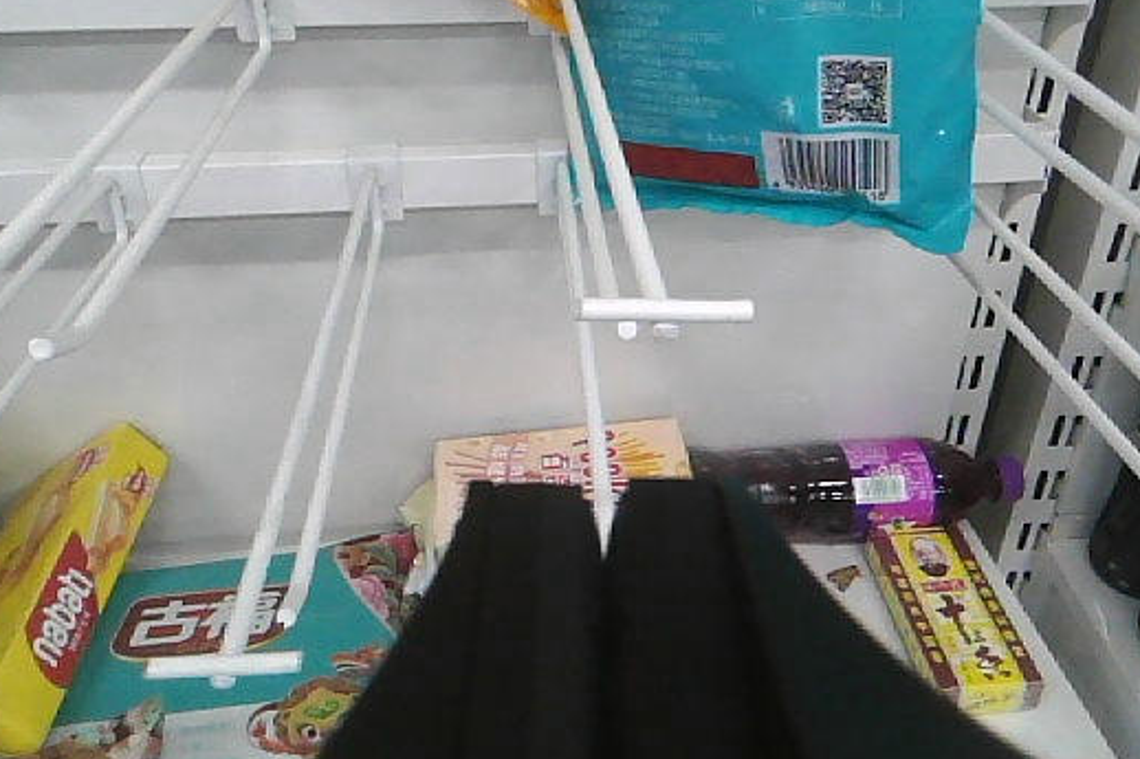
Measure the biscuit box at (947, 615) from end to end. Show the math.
Real span ≈ 12.2 cm
Endpoints: (900, 526), (998, 711)
Span in pixels = sqrt((998 - 900)^2 + (711 - 526)^2) = 209 px
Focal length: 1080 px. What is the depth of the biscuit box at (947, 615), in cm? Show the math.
Distance from the camera = focal length * real span / span in pixels = 1080 * 12.2 / 209 = 63.0 cm
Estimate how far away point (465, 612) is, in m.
0.092
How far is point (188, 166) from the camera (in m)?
0.378
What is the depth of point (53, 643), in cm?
51.5
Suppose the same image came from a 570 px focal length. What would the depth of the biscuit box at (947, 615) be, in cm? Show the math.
Distance from the camera = focal length * real span / span in pixels = 570 * 12.2 / 209 = 33.3 cm
